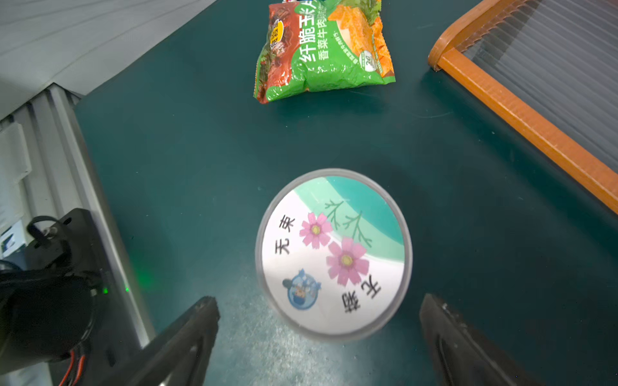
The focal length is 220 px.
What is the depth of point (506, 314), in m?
0.170
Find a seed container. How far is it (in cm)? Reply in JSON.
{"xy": [335, 253], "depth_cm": 11.5}
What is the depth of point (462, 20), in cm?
21.3
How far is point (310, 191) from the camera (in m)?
0.127
